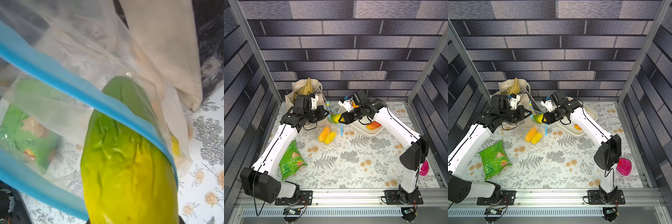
Relative to pixel [135, 173], pixel [177, 48] is further back by 156 millimeters.
Looking at the green-yellow mango at [129, 173] and pixel [63, 218], what sits nearer the lens is the green-yellow mango at [129, 173].
Pixel [145, 5] has a depth from the camera of 212 millimeters.
The camera sees pixel [189, 190] at a depth of 283 millimeters.
As far as I can tell, pixel [154, 192] is 70 millimeters from the camera.
